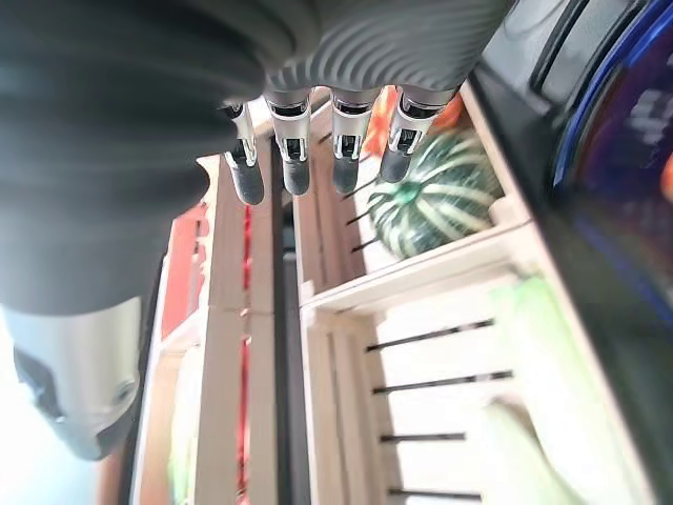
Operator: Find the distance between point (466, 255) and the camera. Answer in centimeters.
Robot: 46.6 centimeters.
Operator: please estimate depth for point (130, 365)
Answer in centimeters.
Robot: 8.1 centimeters.
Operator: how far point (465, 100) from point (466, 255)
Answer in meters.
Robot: 0.273 meters.
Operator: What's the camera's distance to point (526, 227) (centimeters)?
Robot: 42.5 centimeters.
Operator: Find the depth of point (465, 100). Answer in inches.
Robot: 21.7 inches.
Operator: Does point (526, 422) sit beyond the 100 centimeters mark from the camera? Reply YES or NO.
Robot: NO.
